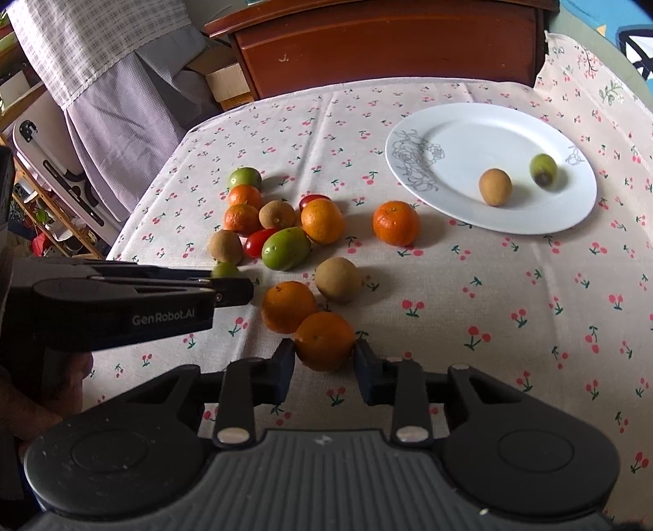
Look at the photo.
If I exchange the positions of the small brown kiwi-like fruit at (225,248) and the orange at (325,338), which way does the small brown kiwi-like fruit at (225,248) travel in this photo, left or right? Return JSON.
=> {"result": "right"}
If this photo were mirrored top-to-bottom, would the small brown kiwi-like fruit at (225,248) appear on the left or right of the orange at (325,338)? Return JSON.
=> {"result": "left"}
